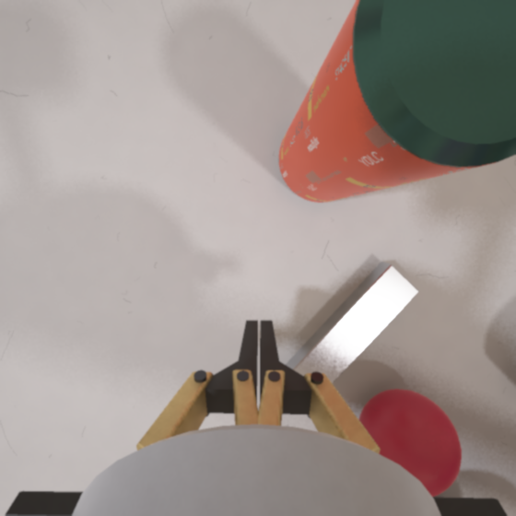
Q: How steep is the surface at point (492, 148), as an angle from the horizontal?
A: 45°
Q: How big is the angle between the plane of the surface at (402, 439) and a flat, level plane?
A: 49°
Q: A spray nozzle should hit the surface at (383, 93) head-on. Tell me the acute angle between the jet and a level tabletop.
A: 45°
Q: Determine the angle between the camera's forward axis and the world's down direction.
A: 7°
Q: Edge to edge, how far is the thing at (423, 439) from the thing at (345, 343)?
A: 2.5 centimetres
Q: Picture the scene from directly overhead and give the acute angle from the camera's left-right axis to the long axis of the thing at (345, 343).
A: 48°
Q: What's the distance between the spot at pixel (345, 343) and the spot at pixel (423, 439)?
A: 6.2 centimetres
